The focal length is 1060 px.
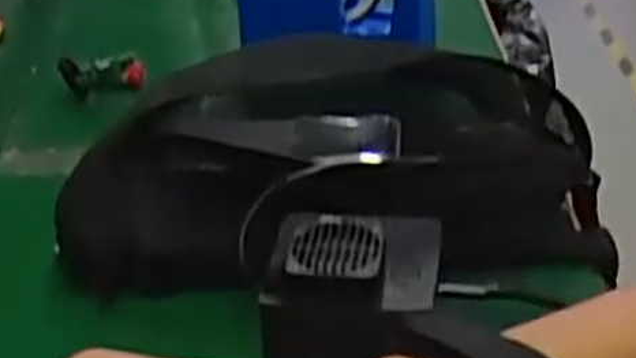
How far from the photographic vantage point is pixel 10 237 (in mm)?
666

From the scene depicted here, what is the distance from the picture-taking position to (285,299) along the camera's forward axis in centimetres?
45.7

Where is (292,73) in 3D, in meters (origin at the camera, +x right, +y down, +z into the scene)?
(-0.014, -0.056, 0.567)

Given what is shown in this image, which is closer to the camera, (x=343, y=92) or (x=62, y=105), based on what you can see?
(x=343, y=92)

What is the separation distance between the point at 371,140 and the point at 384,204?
0.09 meters

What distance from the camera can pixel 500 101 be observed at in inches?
24.69

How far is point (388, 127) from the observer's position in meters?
0.59

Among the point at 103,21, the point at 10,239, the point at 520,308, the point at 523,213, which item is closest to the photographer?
the point at 520,308

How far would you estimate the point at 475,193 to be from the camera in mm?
526

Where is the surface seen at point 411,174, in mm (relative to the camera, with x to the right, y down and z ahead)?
(44, -2, 504)

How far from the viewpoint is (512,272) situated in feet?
1.70

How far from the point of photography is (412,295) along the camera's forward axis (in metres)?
0.46

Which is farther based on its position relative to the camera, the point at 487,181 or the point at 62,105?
the point at 62,105

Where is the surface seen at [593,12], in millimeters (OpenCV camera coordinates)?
(717, -432, 2812)

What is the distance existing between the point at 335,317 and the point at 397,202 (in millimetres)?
87

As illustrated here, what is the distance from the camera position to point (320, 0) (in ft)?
2.42

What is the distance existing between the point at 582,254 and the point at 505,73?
0.11 meters

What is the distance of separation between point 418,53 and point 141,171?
173 mm

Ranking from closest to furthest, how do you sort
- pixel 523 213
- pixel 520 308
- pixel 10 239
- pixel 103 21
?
pixel 520 308 < pixel 523 213 < pixel 10 239 < pixel 103 21

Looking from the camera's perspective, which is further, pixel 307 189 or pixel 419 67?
pixel 419 67

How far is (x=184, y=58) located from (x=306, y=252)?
0.49 metres

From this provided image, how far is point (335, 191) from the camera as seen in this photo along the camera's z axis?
504 mm
